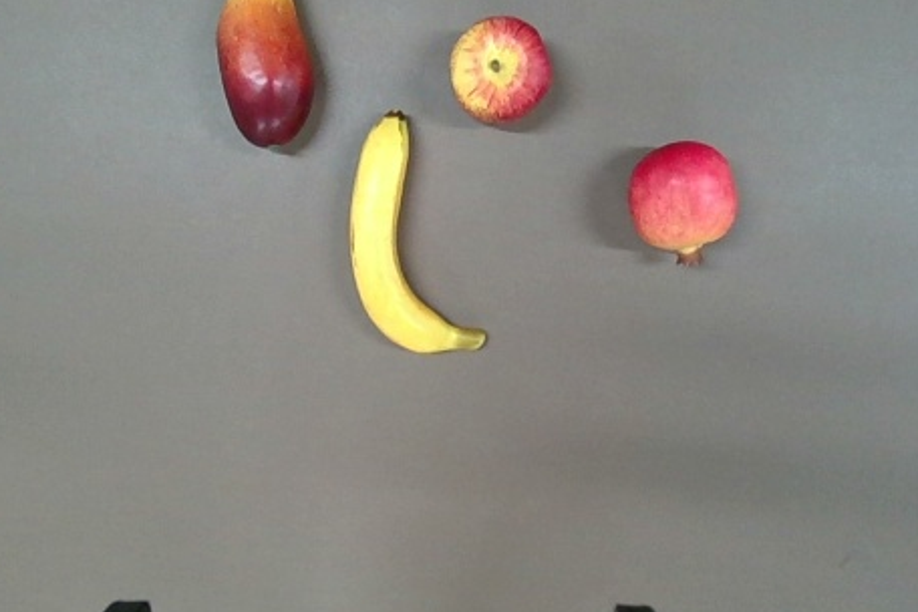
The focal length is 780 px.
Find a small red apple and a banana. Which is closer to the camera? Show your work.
Small red apple: at (502, 71), depth ≈ 53.5 cm
Banana: at (409, 323), depth ≈ 60.4 cm
Comparison: 53.5 < 60.4
Closer: small red apple
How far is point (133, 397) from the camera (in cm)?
66.4
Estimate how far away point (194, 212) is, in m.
0.630
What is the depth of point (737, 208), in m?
0.597
